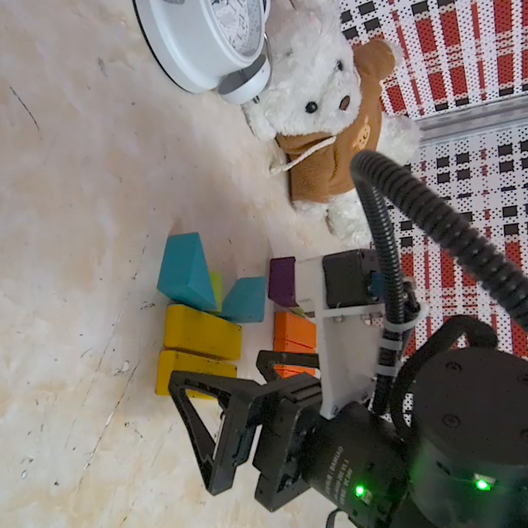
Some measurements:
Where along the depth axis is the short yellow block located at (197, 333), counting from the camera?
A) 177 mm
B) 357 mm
B
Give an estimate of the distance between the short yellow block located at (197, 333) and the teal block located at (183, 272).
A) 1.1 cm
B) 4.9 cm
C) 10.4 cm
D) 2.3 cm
B
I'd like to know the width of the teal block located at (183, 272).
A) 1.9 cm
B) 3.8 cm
B
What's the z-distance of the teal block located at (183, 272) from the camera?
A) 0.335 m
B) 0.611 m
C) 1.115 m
A
